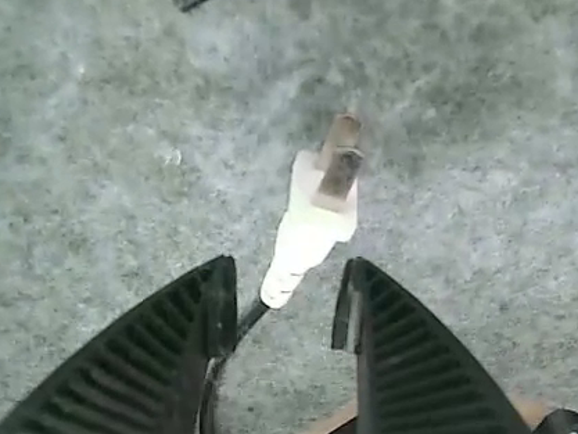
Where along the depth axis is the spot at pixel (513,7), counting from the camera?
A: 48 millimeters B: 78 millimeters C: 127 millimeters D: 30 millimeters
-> C
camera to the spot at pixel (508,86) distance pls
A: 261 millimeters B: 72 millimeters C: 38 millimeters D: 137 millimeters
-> D
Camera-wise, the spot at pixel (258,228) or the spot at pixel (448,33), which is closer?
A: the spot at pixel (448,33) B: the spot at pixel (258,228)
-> A
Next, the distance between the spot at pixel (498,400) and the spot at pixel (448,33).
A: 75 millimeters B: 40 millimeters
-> A
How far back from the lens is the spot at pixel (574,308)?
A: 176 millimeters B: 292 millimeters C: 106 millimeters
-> A
